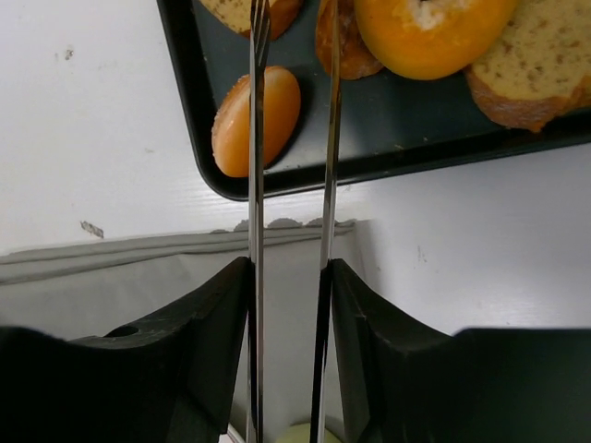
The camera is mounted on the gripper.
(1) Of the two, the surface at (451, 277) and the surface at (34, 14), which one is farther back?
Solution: surface at (34, 14)
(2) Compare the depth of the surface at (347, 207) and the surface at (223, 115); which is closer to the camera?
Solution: surface at (223, 115)
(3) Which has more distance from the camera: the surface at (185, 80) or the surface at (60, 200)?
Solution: surface at (60, 200)
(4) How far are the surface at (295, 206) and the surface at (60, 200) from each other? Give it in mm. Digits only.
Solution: 262
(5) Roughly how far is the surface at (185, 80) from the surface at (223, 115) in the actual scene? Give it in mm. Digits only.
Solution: 65
